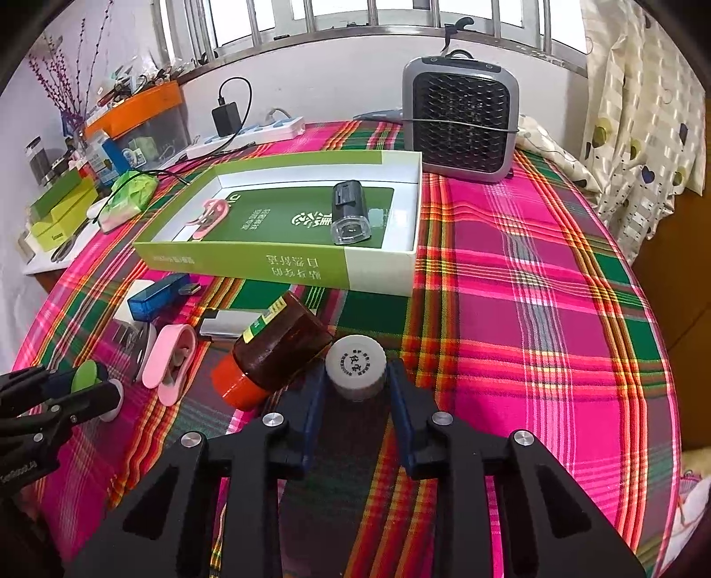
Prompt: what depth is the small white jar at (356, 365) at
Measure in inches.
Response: 4.5 inches

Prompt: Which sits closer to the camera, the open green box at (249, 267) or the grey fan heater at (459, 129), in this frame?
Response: the open green box

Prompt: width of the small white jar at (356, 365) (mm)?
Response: 26 millimeters

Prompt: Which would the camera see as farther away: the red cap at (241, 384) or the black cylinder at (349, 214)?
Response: the black cylinder

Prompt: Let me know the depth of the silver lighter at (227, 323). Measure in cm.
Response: 14.7 centimeters

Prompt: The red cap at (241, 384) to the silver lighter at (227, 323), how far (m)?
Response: 0.052 meters

